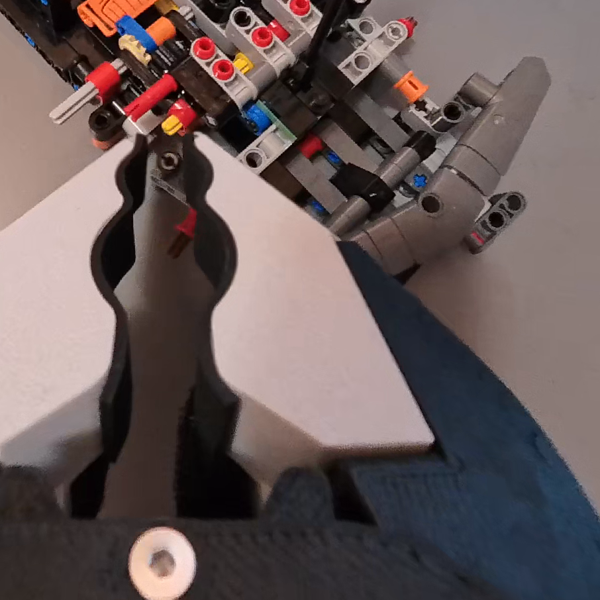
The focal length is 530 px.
**Question:** At what distance from the camera does point (389, 73) appear? Roughly is fine. Write numbers in words.
**Answer:** seventeen centimetres

**Question:** Camera distance of point (348, 512)? Roughly is fine. Write numbers in words.
**Answer:** seven centimetres

**Question:** what is distance of point (182, 223) to the camera
Roughly is fine. Write numbers in words.
**Answer:** sixteen centimetres

